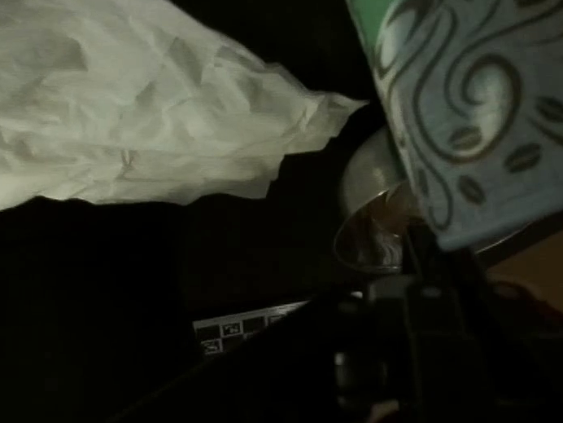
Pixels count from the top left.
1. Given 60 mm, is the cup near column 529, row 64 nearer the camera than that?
No
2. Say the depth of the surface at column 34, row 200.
About 329 mm
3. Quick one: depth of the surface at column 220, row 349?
About 554 mm
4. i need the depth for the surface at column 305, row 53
About 267 mm
